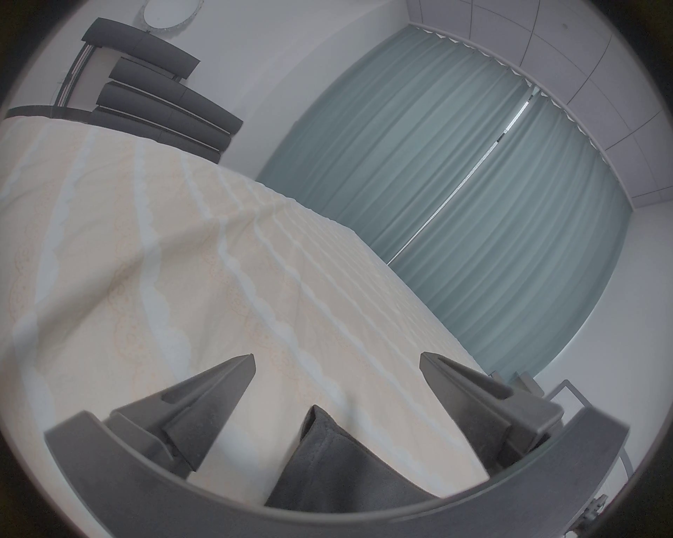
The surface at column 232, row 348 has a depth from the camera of 0.096m.
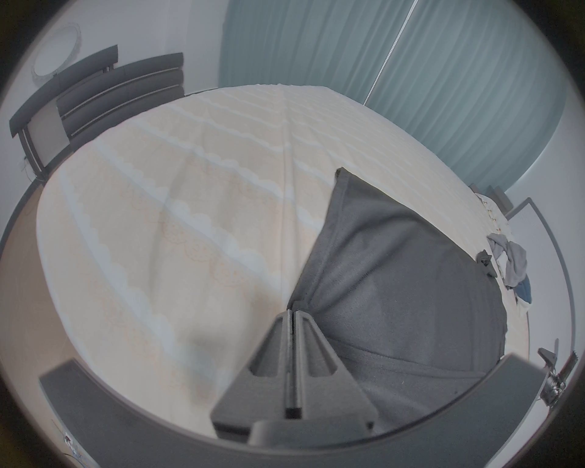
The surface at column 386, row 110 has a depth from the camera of 0.965m.
